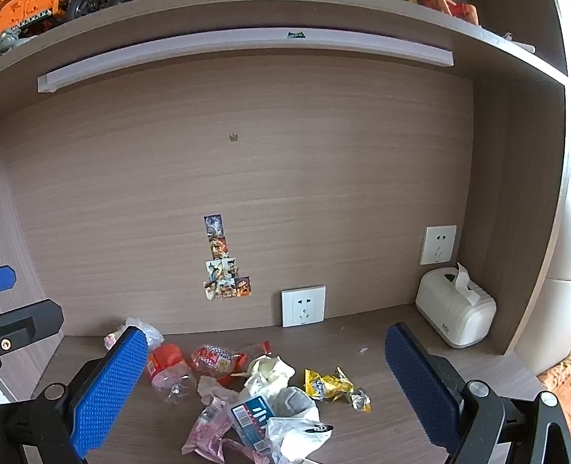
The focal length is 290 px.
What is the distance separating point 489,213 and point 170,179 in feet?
1.92

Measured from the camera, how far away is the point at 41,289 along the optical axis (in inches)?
17.75

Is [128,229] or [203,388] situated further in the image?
[128,229]

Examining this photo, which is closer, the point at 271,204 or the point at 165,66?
the point at 165,66

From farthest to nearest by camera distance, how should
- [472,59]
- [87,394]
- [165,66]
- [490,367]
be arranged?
1. [490,367]
2. [165,66]
3. [472,59]
4. [87,394]

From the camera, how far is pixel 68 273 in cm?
45.7

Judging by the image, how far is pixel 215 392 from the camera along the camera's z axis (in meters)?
0.40

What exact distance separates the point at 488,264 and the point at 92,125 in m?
0.76

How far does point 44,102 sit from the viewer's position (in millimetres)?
335

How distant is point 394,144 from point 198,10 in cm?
38.9

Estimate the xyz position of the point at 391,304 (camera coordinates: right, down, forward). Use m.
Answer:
(0.233, 0.155, 0.601)

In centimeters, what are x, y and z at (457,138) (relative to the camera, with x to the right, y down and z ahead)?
(34.0, -18.7, 48.4)

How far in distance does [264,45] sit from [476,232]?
0.52 m

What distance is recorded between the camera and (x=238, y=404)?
0.34 metres

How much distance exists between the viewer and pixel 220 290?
52.3 centimetres

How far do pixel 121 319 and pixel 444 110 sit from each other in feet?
2.48

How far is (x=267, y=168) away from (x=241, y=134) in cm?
6.8

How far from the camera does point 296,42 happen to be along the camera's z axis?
25.7 centimetres

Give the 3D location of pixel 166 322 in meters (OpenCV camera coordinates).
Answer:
(-0.237, 0.179, 0.531)

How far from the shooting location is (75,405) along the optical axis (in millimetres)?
53

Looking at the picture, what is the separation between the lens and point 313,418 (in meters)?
0.33

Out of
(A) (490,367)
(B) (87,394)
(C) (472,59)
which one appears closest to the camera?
(B) (87,394)

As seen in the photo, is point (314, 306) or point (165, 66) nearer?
point (165, 66)
